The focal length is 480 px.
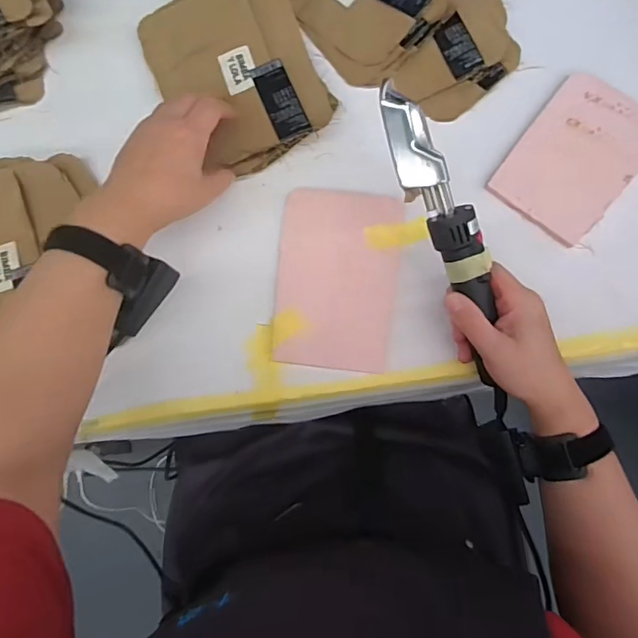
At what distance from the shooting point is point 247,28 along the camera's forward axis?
50.2 centimetres

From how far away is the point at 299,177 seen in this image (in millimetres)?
496

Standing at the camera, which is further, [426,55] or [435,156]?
[426,55]

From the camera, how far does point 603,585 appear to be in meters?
0.367

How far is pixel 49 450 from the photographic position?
31.1 centimetres

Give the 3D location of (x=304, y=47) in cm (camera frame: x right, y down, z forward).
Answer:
(-1.5, -29.0, 50.9)

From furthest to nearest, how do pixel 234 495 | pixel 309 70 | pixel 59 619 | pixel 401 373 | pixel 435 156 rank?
pixel 234 495 > pixel 309 70 > pixel 401 373 > pixel 435 156 > pixel 59 619

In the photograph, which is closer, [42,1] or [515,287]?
[515,287]

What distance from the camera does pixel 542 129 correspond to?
0.497 m

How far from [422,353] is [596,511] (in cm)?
18.3

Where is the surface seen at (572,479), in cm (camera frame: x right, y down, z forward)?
(20.3, 12.8, 38.9)

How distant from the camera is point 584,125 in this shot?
0.496 m

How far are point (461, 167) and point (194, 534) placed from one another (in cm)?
49.2

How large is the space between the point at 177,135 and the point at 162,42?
19.1cm

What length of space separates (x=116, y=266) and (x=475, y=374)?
319mm

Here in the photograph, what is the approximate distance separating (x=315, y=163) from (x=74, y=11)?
0.347m

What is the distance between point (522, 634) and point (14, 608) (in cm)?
27.7

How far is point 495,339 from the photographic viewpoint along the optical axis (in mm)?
390

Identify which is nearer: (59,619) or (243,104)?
(59,619)

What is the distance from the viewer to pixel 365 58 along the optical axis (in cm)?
51.5

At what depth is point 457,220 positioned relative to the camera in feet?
1.250

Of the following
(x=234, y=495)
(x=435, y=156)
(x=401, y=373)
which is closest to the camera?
(x=435, y=156)

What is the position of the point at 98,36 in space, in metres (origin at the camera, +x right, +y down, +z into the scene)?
(-0.254, -0.326, 0.550)
